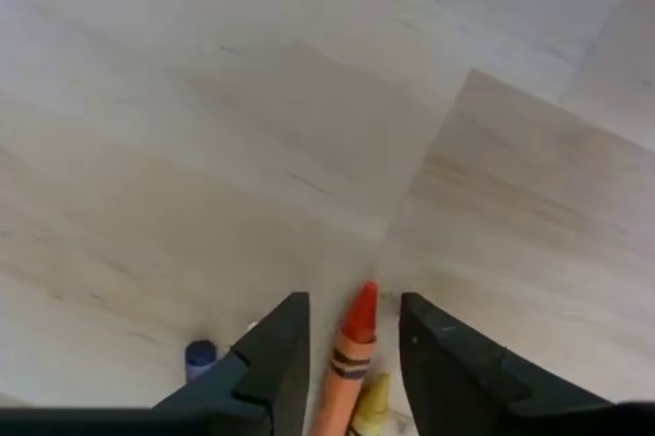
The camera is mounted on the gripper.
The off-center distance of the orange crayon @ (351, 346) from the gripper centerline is 3 mm left.
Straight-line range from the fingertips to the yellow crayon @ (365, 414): 27 mm.
